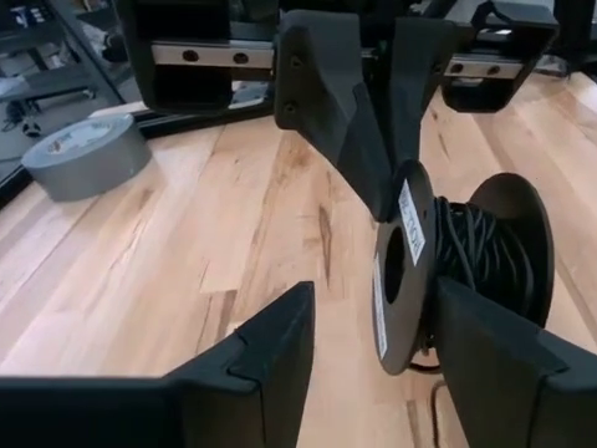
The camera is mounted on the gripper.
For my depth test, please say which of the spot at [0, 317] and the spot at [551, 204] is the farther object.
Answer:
The spot at [0, 317].
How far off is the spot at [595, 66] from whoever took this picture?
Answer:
449mm.
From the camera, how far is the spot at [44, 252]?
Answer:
442mm.
